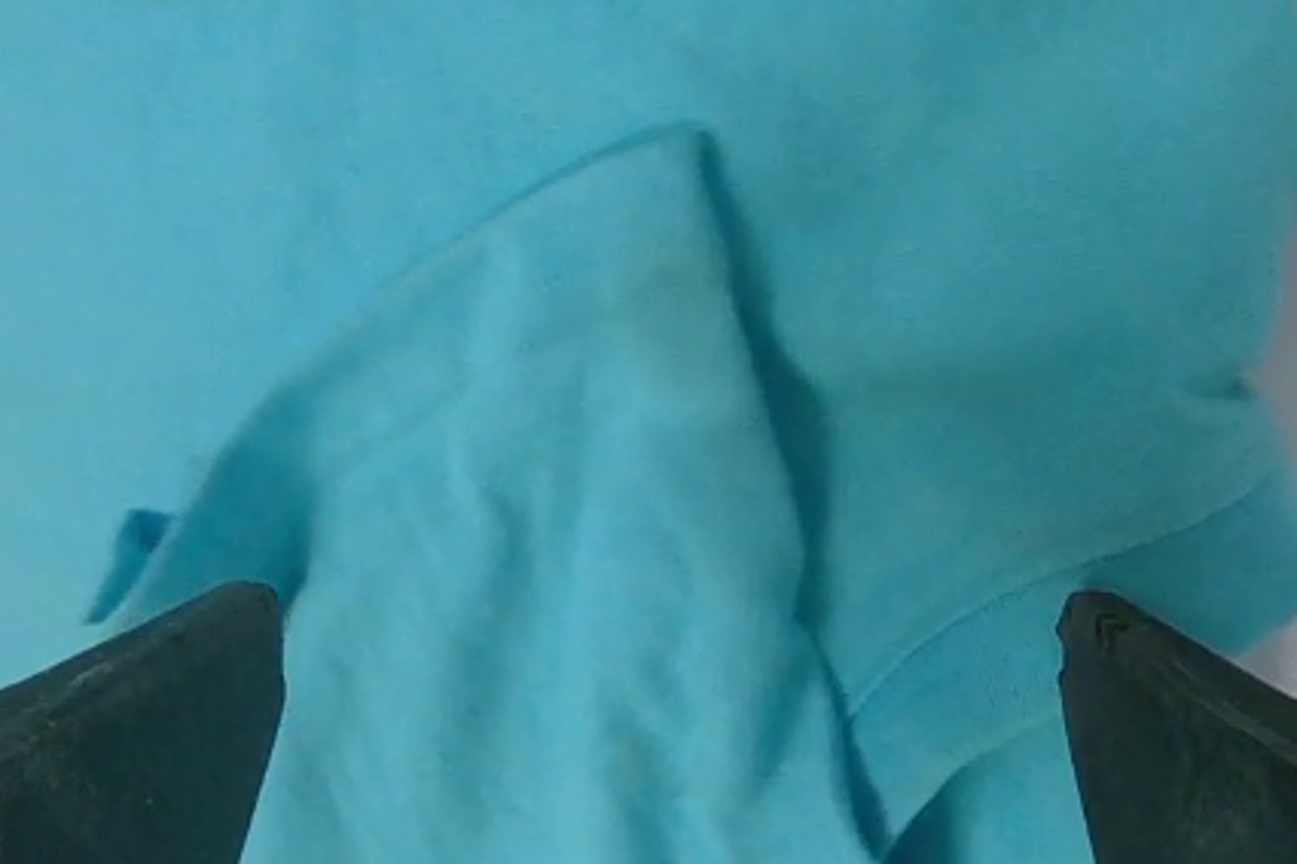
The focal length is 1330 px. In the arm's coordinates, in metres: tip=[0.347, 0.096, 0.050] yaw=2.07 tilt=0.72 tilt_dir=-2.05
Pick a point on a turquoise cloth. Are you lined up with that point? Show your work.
Turquoise cloth: at (498, 181)
Going straight down, the gripper lands at: (798, 514)
Error right in the image ≈ -0.047 m
Error up in the image ≈ 0.043 m
Image right, in the arm's axes = (cos(yaw), sin(yaw)) = (cos(2.07), sin(2.07)) = (-0.479, 0.878)
Image up, in the arm's axes = (-sin(yaw), cos(yaw)) = (-0.878, -0.479)
Move = error right · image right + error up · image up = -0.047 · (-0.479, 0.878) + 0.043 · (-0.878, -0.479) = (-0.015, -0.062) m
Goal = tip + move = (0.347, 0.096) + (-0.015, -0.062) = (0.332, 0.034) m
Distance to move = √((-0.015)² + (-0.062)²) = 0.064 m
Lined up (within 0.02 m)? 0.064 ≥ 0.02, so no
